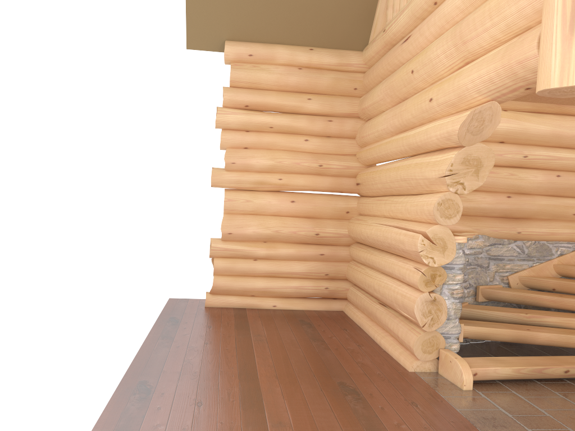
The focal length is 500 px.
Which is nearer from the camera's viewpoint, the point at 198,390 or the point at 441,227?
the point at 198,390

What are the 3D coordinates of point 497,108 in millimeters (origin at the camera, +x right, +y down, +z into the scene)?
(1860, -946, 4406)

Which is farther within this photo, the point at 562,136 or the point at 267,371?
the point at 562,136

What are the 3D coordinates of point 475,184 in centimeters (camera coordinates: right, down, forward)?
(195, -32, 516)

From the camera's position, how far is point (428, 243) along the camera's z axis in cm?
537

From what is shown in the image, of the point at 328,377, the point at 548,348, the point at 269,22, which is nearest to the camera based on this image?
the point at 328,377

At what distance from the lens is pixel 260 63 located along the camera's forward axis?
26.8 feet

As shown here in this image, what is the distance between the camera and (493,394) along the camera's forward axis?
4882 mm

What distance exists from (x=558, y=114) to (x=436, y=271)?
11.0ft

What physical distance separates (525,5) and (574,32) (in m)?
0.74

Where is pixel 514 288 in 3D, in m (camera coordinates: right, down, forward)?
(3.12, 1.01, 6.85)

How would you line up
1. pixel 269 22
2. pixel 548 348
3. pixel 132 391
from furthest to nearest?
pixel 269 22
pixel 548 348
pixel 132 391

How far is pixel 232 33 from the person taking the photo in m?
8.05

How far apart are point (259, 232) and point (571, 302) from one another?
4.55 meters

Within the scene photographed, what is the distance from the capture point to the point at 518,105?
677cm

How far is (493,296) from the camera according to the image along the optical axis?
668 centimetres

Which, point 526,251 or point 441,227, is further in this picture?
point 526,251

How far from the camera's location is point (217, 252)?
323 inches

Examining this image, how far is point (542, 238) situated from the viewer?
272 inches

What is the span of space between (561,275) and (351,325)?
3.02 meters

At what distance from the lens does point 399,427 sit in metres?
4.03

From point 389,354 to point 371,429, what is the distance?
7.08 ft

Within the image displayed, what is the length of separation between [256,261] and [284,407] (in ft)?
13.5
